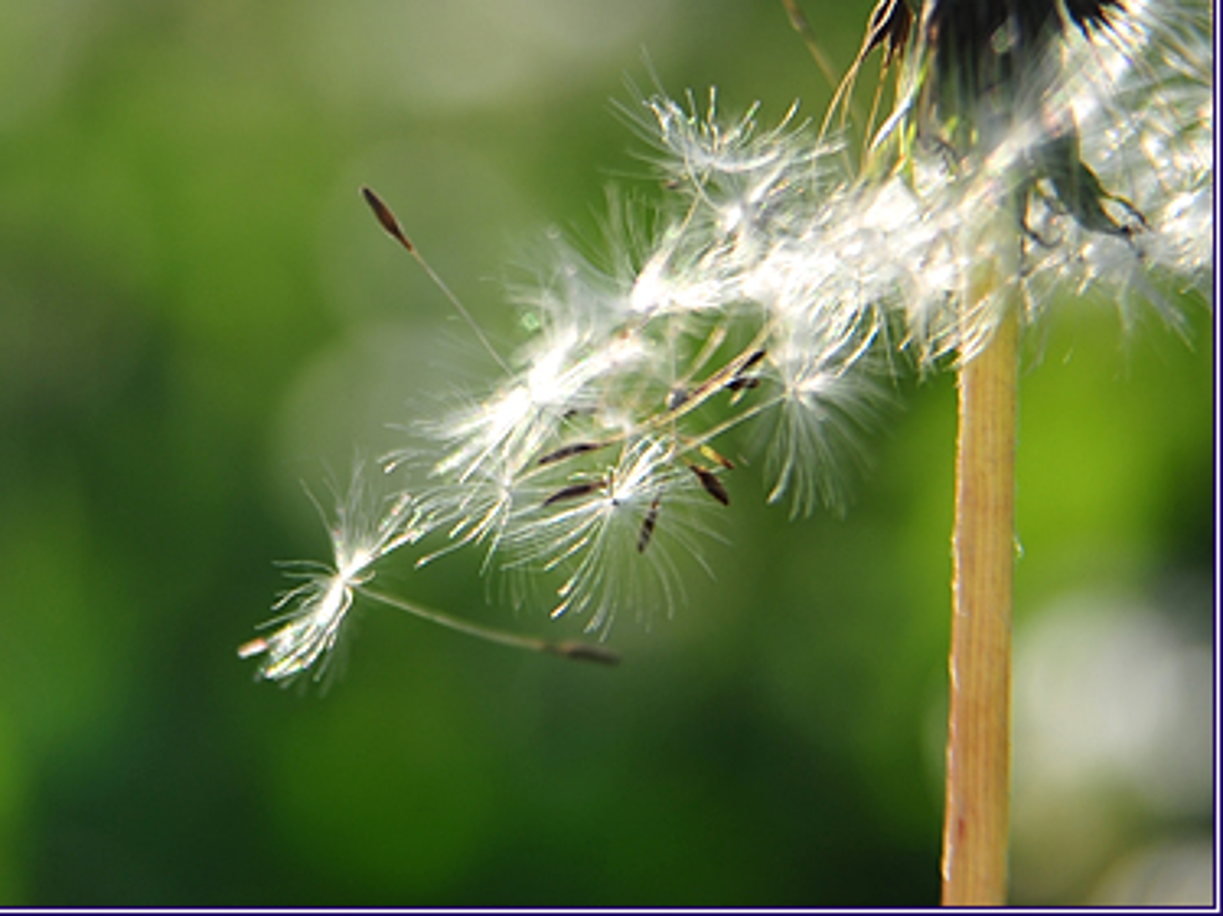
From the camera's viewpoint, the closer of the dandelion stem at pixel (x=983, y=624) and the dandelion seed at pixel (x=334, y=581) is the dandelion stem.
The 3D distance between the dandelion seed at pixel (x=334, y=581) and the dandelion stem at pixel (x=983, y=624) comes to 3.2 centimeters.
